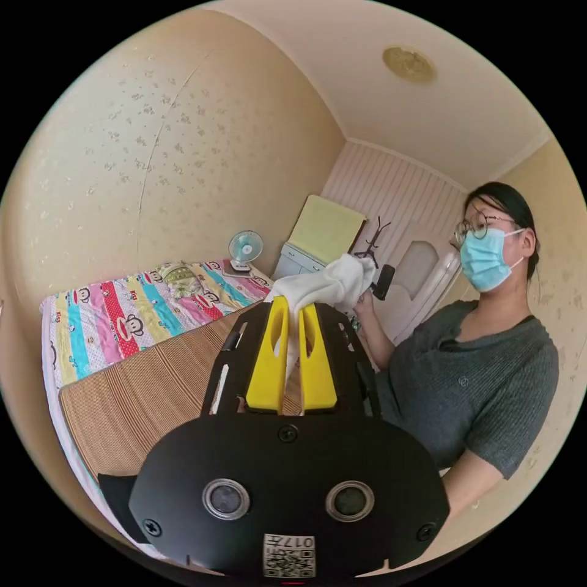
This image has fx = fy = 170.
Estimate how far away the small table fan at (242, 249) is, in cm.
150.9
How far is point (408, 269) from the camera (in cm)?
205.3
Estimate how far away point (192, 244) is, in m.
1.25
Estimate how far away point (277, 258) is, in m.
2.45
